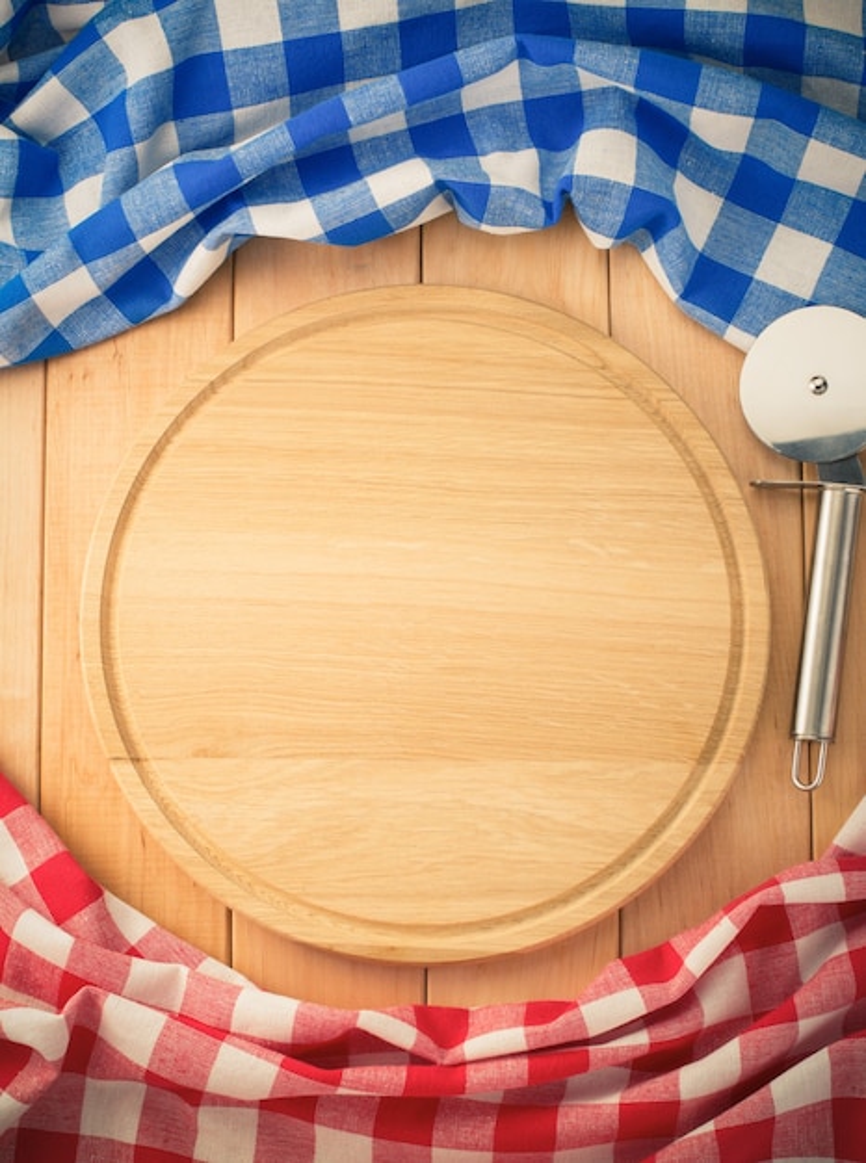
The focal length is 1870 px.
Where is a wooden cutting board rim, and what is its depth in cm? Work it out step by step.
Location: (690, 794)
Endpoints: (238, 905), (656, 376)
Span in pixels = √((656 − 238)² + (905 − 376)²) = 674 px
True span ≈ 29.7 cm
Distance = focal length × true span / span in pixels = 1870 × 29.7 / 674 = 82.4 cm
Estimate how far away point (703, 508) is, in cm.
84.1
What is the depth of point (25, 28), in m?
0.899
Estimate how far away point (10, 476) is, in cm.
86.8
